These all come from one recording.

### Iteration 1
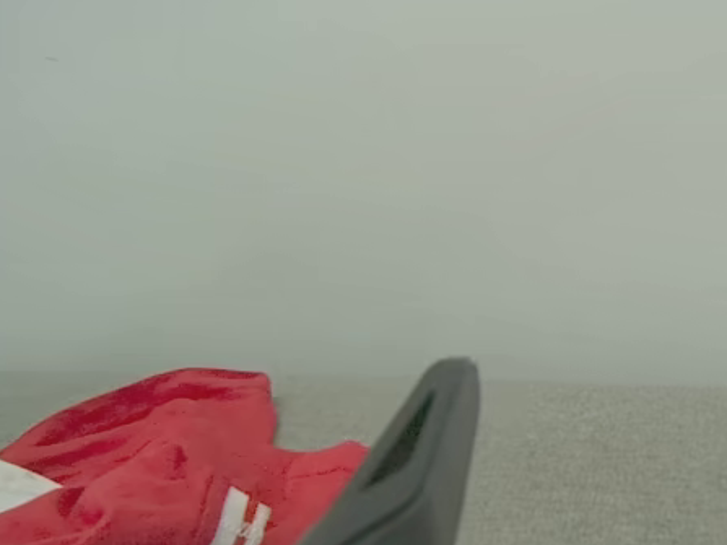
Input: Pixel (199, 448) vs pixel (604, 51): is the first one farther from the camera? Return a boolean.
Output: false
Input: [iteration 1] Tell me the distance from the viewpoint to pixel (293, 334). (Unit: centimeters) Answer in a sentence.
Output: Relative to the camera, pixel (293, 334) sits at a depth of 69.3cm.
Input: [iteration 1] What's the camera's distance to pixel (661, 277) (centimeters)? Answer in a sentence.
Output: From where the picture was taken, pixel (661, 277) is about 55.4cm away.

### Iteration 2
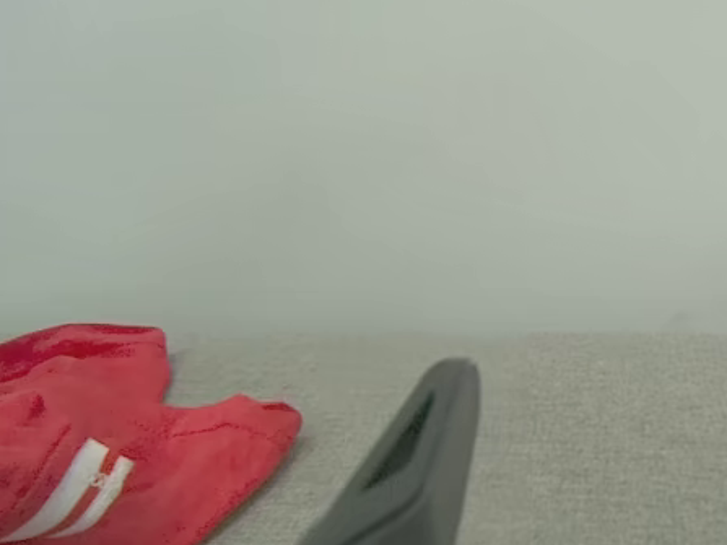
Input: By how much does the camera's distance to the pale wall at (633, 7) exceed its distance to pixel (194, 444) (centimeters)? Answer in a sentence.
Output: The front-to-back separation from pixel (194, 444) back to the pale wall at (633, 7) is 16.8cm.
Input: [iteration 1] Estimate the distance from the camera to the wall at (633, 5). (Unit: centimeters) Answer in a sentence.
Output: The estimated depth of the wall at (633, 5) from the camera is 49.8cm.

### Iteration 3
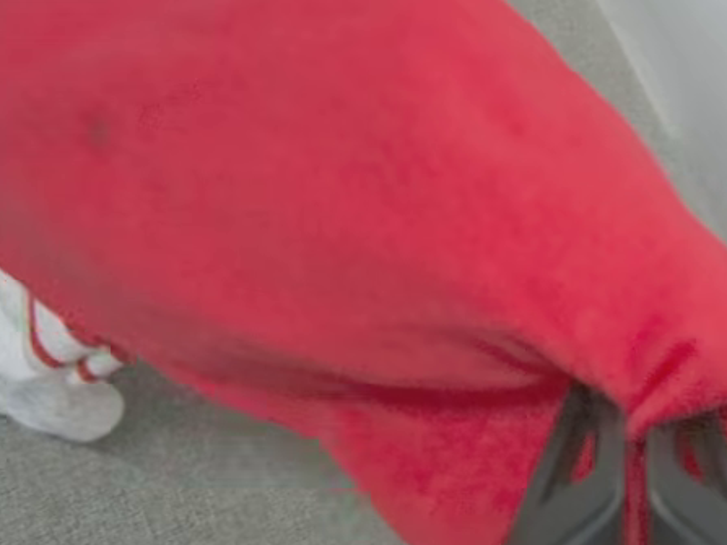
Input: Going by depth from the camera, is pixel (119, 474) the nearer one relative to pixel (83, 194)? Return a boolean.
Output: false

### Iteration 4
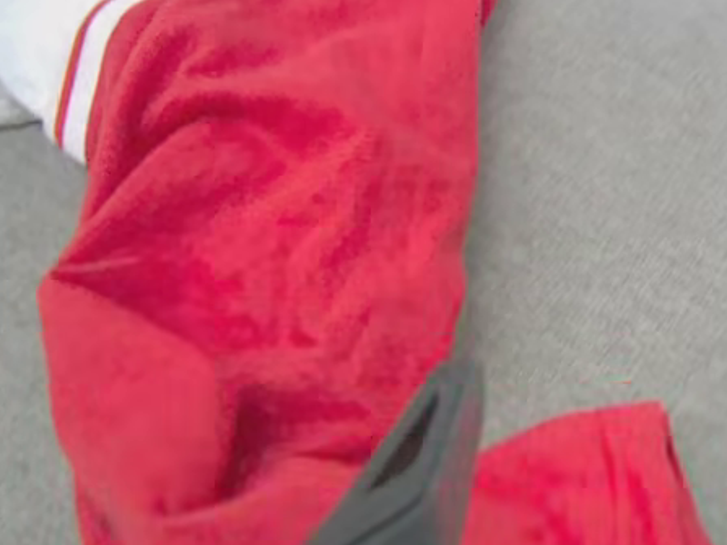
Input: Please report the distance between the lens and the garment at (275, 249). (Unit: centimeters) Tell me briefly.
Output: The garment at (275, 249) sits 23.6cm from the camera.
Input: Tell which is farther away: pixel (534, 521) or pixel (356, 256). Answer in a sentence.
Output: In this photo, of pixel (534, 521) and pixel (356, 256), the more distant one is pixel (356, 256).
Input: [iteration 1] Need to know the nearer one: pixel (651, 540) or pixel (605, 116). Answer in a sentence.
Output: In the depth comparison of pixel (651, 540) and pixel (605, 116), the closer one is pixel (651, 540).
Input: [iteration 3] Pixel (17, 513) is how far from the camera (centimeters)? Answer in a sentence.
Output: Seen from the camera, pixel (17, 513) lies at a depth of 26.6cm.
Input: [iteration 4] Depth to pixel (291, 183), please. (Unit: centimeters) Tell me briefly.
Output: The depth of pixel (291, 183) is 24.6cm.
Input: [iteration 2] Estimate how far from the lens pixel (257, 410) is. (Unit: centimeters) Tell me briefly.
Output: Measured from the camera, pixel (257, 410) is 32.5cm away.
